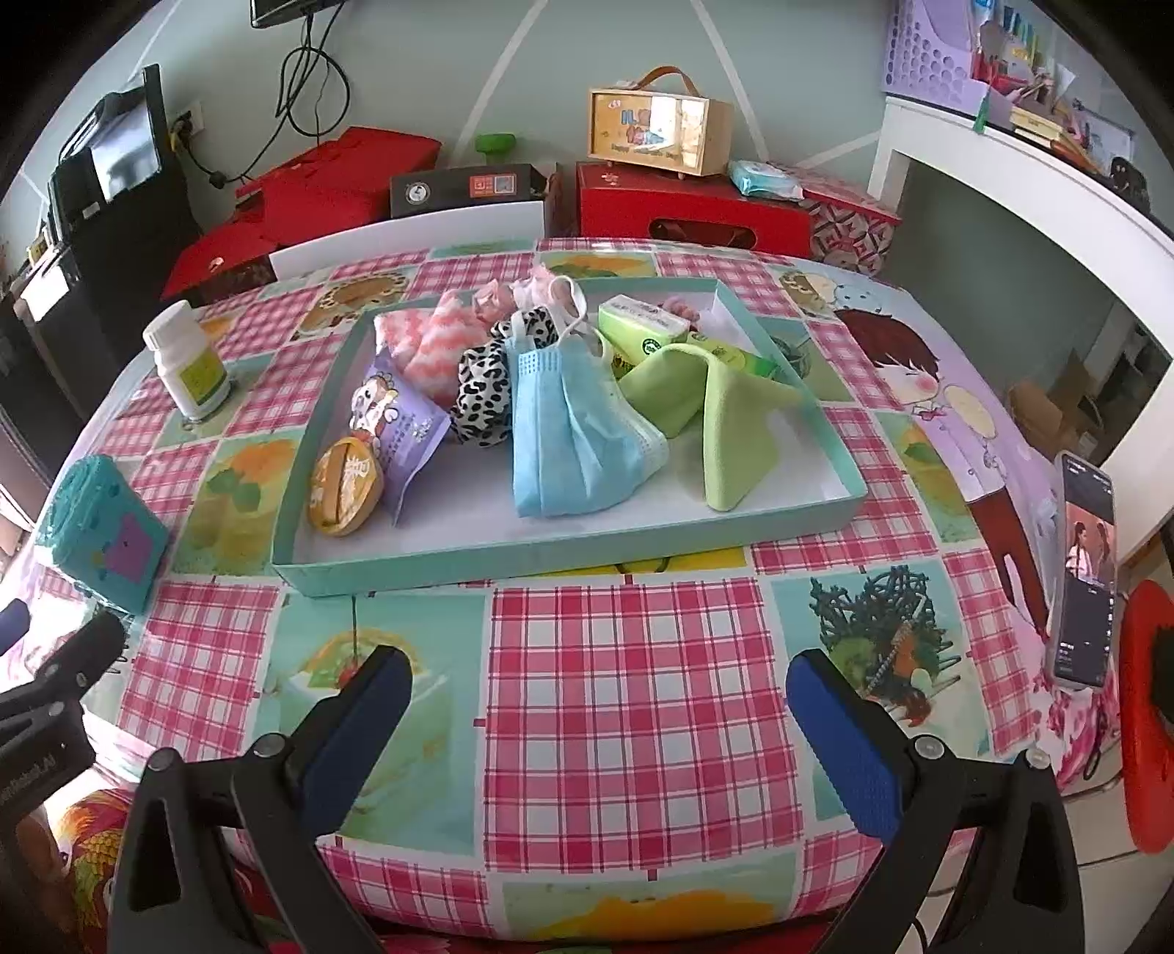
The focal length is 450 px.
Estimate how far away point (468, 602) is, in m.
0.195
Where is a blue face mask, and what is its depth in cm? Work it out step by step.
Position in the image: (585, 452)
Edge pixels: (513, 423), (641, 417)
Size in the image = √((641 - 513)² + (423 - 417)²) = 128 px
True size ≈ 6.3 cm
Depth = focal length · true size / size in the image = 450 · 6.3 / 128 = 22.1 cm
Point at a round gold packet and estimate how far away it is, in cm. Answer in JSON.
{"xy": [348, 478], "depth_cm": 20.1}
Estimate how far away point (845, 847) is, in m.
0.126
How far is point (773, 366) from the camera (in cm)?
26.0
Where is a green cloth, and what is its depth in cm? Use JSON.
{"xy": [679, 382], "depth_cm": 21.8}
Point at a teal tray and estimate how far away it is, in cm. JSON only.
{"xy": [458, 531], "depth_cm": 21.5}
